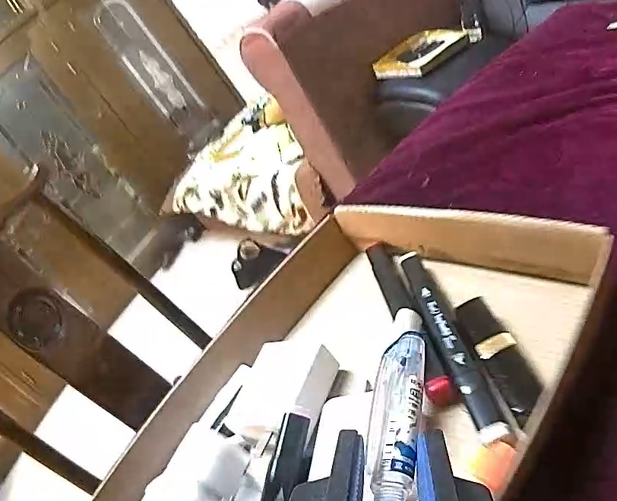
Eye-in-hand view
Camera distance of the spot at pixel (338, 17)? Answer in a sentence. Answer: The depth of the spot at pixel (338, 17) is 51.2 inches.
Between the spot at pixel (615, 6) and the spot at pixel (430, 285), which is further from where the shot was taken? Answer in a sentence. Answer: Comparing how far the spot at pixel (430, 285) and the spot at pixel (615, 6) are from the camera, the farther is the spot at pixel (615, 6).
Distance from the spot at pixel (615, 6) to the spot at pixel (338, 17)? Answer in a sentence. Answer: The straight-line distance between the spot at pixel (338, 17) and the spot at pixel (615, 6) is 36.9 inches.
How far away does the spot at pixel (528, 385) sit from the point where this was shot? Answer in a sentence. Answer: From the lens, the spot at pixel (528, 385) is about 6.7 inches away.
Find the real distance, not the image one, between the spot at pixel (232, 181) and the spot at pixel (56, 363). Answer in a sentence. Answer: A straight line from the spot at pixel (232, 181) to the spot at pixel (56, 363) would be 57.1 inches long.
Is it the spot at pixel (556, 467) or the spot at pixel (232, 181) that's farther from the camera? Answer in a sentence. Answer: When the spot at pixel (556, 467) and the spot at pixel (232, 181) are compared by camera distance, the farther is the spot at pixel (232, 181).
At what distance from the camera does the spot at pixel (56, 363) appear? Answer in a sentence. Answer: Looking through the camera, the spot at pixel (56, 363) is about 26.5 inches away.
